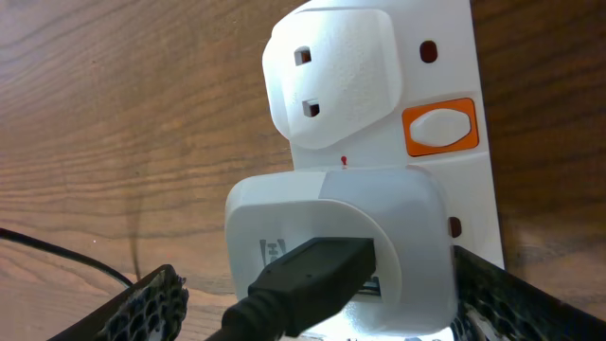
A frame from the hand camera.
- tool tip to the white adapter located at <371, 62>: 72 millimetres
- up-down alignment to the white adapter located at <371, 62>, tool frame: 62 millimetres up
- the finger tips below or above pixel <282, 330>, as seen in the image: above
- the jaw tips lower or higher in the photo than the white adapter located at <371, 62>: lower
